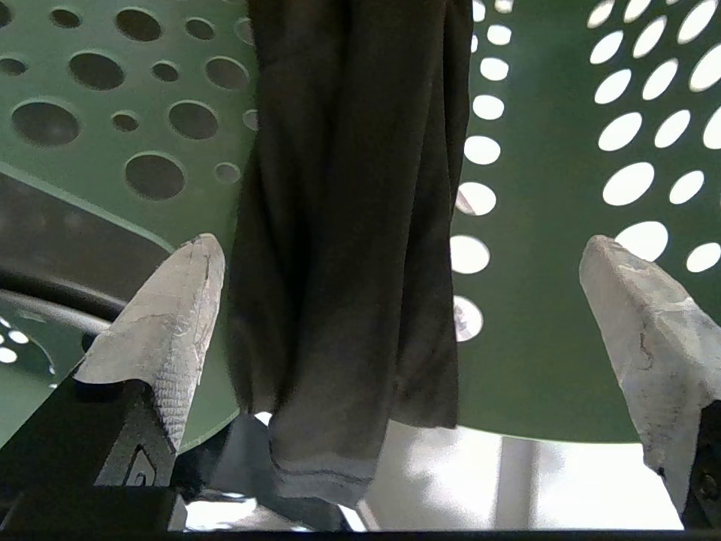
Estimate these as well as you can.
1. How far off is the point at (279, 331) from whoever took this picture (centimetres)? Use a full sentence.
The point at (279, 331) lies at roughly 19 cm from the camera.
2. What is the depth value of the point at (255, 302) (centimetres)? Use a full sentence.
Measured from the camera, the point at (255, 302) is 19 cm away.
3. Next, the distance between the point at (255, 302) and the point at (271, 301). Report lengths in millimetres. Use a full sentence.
Measured point to point, the point at (255, 302) and the point at (271, 301) are 7 mm apart.
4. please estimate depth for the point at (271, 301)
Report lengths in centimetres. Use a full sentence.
The range from the camera to the point at (271, 301) is 20 cm.
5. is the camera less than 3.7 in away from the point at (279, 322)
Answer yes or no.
No.
